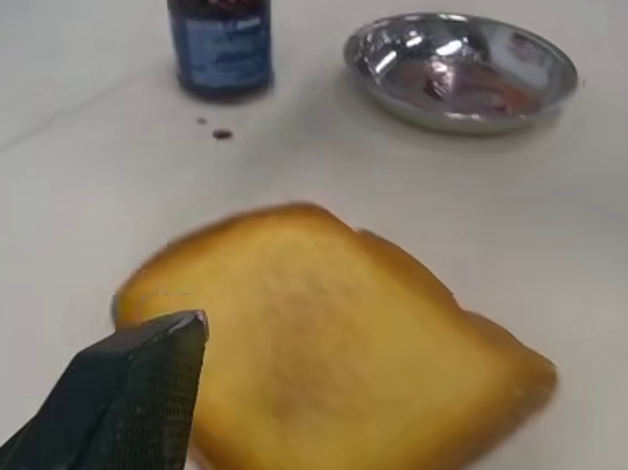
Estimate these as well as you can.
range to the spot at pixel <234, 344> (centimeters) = 21.9
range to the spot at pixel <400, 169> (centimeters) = 33.5
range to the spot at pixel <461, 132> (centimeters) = 36.1
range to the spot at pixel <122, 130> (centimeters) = 35.3
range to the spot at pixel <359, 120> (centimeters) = 37.2
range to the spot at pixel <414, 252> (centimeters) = 28.6
